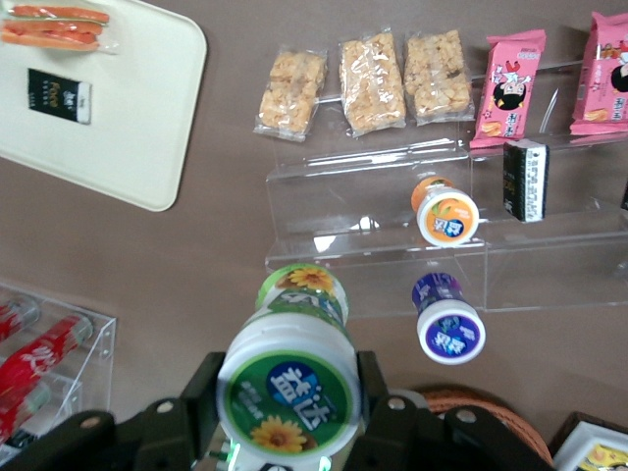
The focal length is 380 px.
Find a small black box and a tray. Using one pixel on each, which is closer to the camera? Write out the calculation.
Small black box: pixel (526, 157), depth ≈ 35.1 cm
Tray: pixel (128, 156), depth ≈ 54.3 cm
Comparison: 35.1 < 54.3
Answer: small black box
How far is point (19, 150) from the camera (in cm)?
56.1
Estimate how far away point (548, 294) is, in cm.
53.0
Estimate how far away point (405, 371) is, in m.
0.605
